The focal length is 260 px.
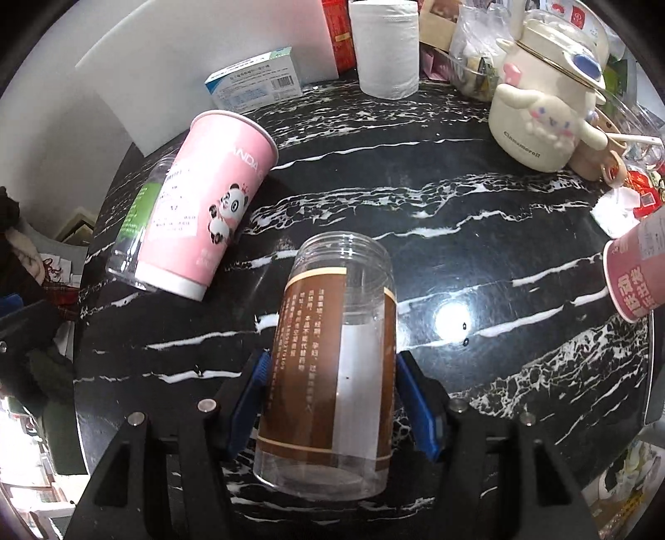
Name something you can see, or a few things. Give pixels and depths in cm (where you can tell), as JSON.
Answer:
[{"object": "pink cup", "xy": [203, 207], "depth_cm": 15.2}, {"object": "black marble counter", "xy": [478, 232], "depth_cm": 17.2}, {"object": "brown jar", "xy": [332, 369], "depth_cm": 9.3}, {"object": "paper roll", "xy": [384, 45]}, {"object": "cream kettle", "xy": [544, 104]}]

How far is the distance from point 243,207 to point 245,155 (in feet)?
0.137

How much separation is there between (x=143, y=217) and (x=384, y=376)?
221 mm

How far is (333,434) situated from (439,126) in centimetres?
28.9

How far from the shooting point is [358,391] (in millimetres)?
92

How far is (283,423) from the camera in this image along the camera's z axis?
0.087 m

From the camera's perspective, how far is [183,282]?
0.498ft

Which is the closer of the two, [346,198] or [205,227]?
[205,227]

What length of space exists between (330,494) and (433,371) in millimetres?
102

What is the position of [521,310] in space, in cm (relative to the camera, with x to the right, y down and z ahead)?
(13.7, 1.7, 14.6)

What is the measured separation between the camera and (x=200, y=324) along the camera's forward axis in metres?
0.188

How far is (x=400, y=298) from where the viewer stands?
0.167 m

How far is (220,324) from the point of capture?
7.28 inches

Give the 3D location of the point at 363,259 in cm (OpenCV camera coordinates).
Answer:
(1.5, -1.3, 11.9)

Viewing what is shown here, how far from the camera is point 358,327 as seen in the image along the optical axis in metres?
0.102

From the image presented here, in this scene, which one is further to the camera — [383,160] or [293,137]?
[293,137]

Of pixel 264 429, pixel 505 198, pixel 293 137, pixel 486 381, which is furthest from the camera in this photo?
pixel 293 137

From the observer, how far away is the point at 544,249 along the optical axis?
0.510 ft
